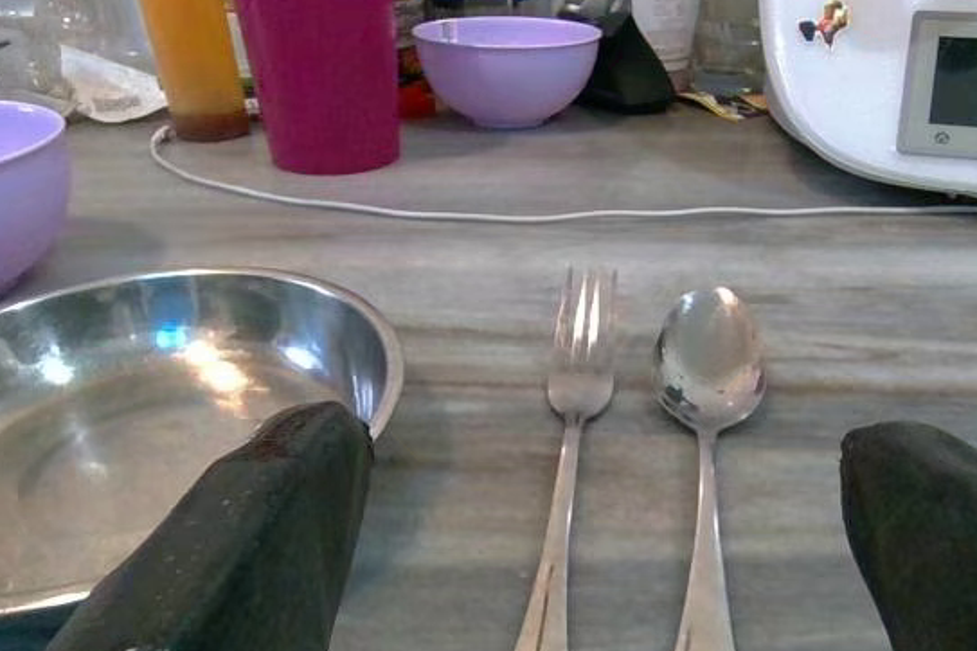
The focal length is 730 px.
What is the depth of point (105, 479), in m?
0.216
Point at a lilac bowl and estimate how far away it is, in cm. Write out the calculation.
Location: (510, 72)
Opposite edges: (425, 71), (591, 71)
Size in the image = 591 - 425 = 166 px
Actual size: about 11.8 cm
Depth = focal length * actual size / size in the image = 730 * 11.8 / 166 = 51.9 cm
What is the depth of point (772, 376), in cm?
27.0
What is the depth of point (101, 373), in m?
0.250
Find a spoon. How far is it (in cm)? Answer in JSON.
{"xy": [709, 367], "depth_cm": 23.8}
